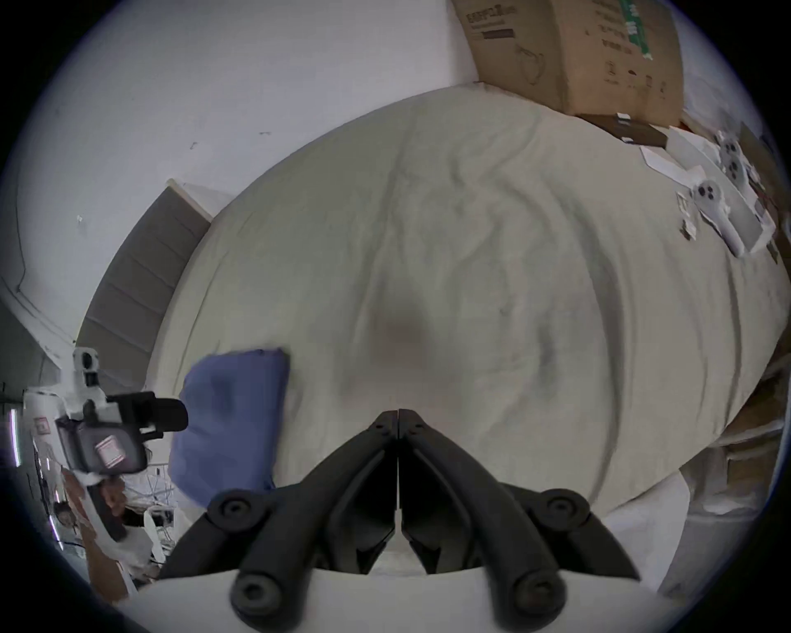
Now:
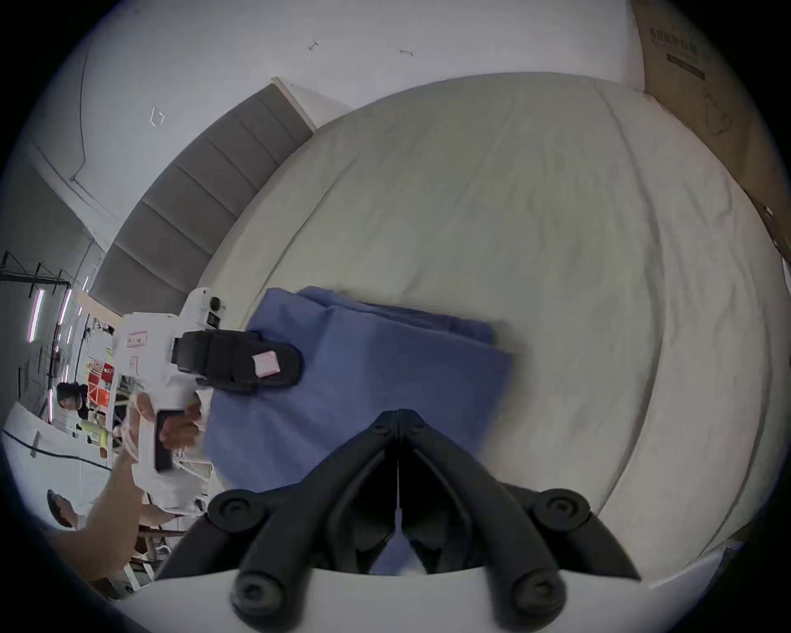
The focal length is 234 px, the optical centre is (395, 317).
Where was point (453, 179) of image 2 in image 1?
[262, 260]
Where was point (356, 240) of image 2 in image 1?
[217, 321]
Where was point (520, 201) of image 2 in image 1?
[289, 263]
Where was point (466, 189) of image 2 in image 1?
[266, 266]
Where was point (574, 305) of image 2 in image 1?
[300, 323]
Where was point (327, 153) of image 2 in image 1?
[212, 249]
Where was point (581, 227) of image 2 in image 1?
[317, 264]
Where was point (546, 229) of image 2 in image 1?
[296, 278]
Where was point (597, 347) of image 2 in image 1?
[310, 345]
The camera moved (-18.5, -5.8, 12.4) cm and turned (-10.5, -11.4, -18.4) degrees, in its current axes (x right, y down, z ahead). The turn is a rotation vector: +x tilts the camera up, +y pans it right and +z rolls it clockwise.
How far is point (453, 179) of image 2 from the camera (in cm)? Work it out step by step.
Match in image 1: (262, 260)
Lens distortion: too large to triangulate
Depth by eye ≈ 25.7 cm
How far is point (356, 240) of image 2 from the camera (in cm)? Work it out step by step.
Match in image 1: (217, 321)
Lens distortion: too large to triangulate
Depth by eye ≈ 27.9 cm
